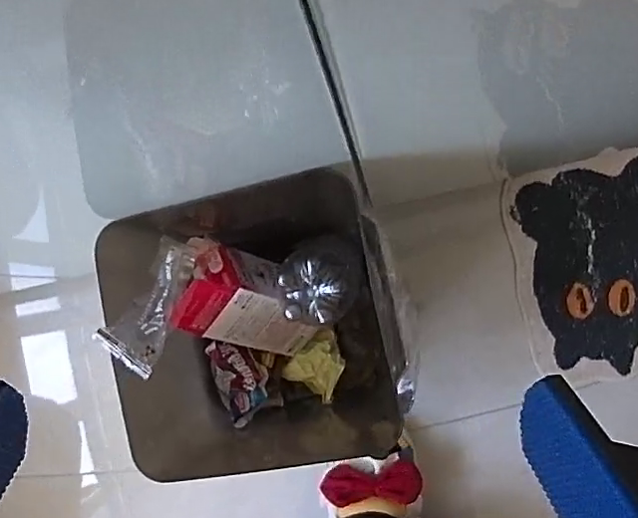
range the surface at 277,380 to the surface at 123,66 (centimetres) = 41.0
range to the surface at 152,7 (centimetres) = 15.8
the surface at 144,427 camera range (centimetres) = 41.7
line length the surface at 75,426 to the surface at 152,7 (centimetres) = 72.1
